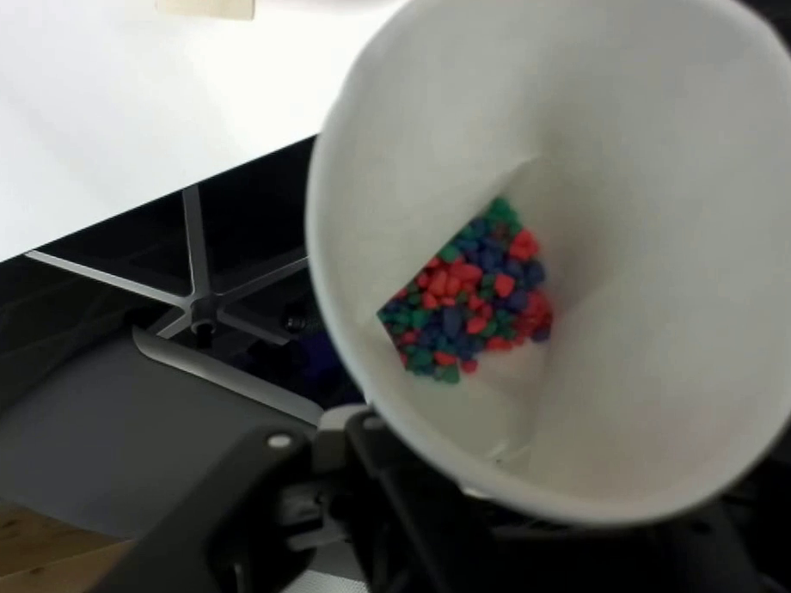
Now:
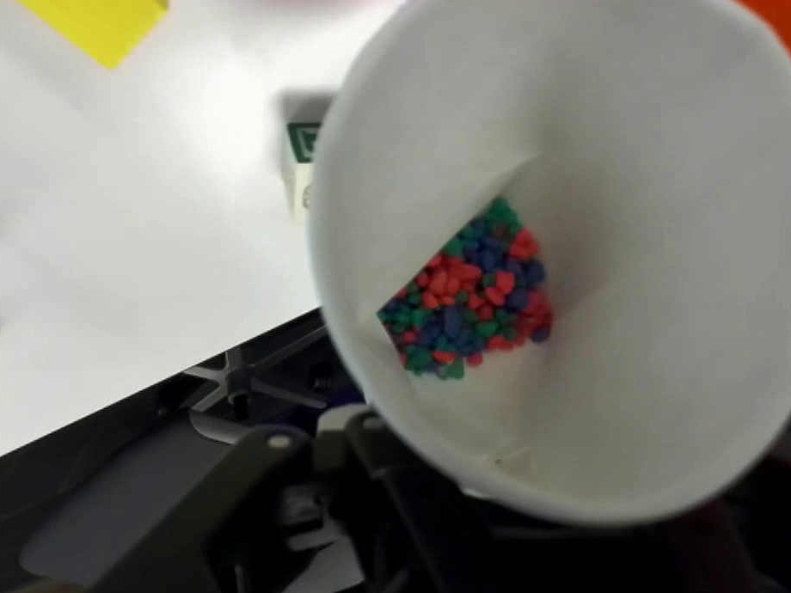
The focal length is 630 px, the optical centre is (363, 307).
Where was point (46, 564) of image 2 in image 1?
out of view
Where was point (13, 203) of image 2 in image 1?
out of view
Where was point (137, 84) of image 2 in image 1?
out of view
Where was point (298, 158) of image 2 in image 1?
out of view
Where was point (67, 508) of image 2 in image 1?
[3, 423]
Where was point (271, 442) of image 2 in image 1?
on the gripper
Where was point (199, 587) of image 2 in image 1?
on the gripper
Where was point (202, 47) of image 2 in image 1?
out of view
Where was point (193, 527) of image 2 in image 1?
on the gripper
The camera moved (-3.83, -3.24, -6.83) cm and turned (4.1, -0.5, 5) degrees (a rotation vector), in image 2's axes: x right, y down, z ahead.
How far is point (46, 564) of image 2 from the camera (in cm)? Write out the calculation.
Match in image 1: out of view, so can't triangulate
Depth by eye ≈ 100.5 cm
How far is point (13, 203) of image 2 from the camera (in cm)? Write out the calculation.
Match in image 1: out of view, so can't triangulate
Depth by eye ≈ 26.1 cm
